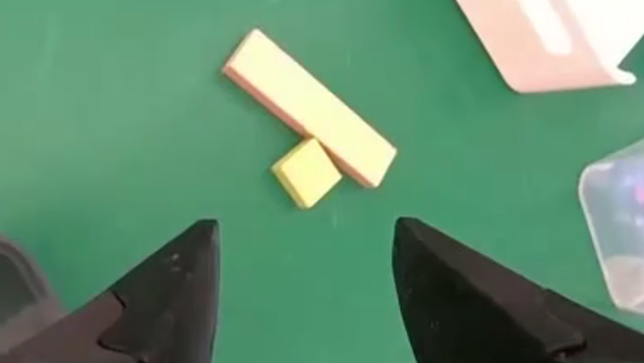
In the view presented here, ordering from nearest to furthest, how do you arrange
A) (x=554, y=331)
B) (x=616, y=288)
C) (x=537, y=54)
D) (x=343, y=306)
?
(x=554, y=331) < (x=343, y=306) < (x=537, y=54) < (x=616, y=288)

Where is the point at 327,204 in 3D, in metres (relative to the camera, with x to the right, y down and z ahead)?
(0.002, 0.014, 0.347)

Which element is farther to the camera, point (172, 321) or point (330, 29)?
point (330, 29)

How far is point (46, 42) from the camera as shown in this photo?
263mm

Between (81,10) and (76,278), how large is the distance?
14.1 centimetres

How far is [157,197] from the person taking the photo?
0.956 feet

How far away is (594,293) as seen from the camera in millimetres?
473

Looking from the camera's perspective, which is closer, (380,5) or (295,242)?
(295,242)

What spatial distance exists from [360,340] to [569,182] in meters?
0.229

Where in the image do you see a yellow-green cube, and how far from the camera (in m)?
[305,170], 0.324 m

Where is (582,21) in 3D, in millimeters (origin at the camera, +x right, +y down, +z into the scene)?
(165, -103, 364)

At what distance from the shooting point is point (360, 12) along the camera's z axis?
14.49 inches

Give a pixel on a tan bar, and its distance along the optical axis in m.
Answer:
(310, 106), 0.326 m

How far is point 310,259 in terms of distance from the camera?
0.340m

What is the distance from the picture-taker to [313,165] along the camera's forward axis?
0.327 metres

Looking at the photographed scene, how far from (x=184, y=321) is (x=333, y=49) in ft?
0.986

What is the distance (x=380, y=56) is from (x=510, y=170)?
0.460 ft

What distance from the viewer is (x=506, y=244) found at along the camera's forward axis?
0.426 m

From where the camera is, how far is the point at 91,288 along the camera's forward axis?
0.891ft
